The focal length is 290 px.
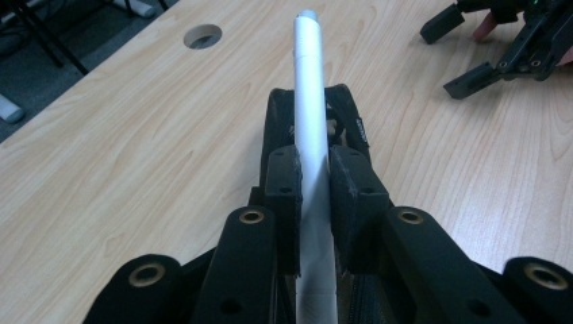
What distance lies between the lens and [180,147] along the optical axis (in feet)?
0.929

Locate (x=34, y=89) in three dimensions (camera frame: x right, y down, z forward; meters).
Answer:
(-1.104, -0.318, 1.274)

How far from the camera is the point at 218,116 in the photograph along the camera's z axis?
0.299 m

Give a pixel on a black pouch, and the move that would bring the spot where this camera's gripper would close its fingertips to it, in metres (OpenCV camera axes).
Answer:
[345, 118], offset (0.030, -0.037, 0.083)

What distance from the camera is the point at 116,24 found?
1431mm

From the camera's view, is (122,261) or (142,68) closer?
(122,261)

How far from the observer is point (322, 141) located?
0.375 ft

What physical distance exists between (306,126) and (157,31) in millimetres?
357

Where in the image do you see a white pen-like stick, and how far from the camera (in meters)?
(311,115), 0.119 meters

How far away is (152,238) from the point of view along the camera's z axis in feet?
0.782

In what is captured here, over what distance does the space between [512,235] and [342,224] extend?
0.204 metres

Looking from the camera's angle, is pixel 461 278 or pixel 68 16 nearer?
pixel 461 278

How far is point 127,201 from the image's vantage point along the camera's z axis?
258mm

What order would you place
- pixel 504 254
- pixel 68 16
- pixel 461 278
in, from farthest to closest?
pixel 68 16
pixel 504 254
pixel 461 278

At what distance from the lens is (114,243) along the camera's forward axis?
0.239 metres

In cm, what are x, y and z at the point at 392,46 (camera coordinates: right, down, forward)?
(12.0, -13.2, 33.2)

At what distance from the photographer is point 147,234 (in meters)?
0.241

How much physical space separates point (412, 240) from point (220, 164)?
22.4 centimetres

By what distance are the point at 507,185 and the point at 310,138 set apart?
0.213m
